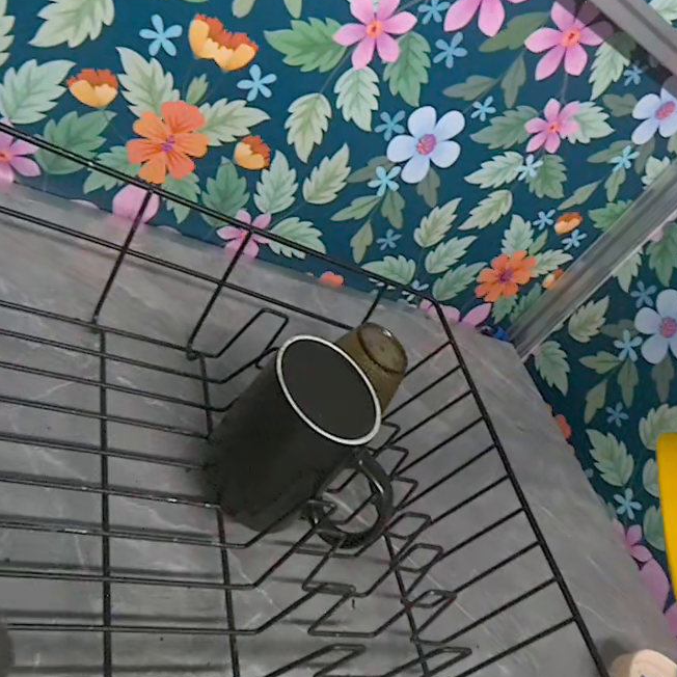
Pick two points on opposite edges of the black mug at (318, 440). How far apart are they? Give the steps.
Physical size ≈ 10.3 cm
Endpoints: (222, 418), (373, 453)
Size in pixels = √((373 - 222)² + (453 - 418)²) = 155 px
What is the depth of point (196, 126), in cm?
64.4
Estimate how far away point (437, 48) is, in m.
0.673
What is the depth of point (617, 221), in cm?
93.2
